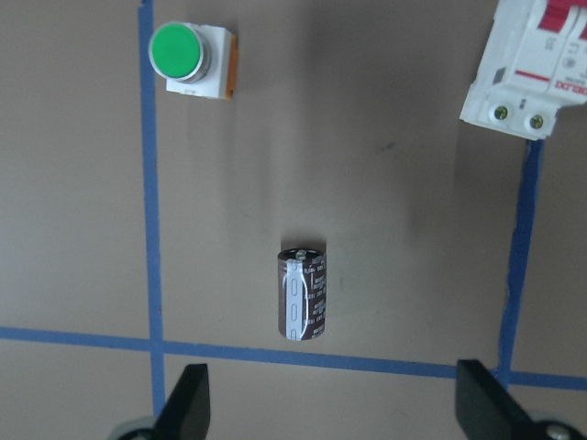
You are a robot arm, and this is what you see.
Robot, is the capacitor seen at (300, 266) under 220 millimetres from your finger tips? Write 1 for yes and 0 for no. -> 1
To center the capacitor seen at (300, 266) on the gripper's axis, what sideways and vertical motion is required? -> left: 10 millimetres, up: 21 millimetres
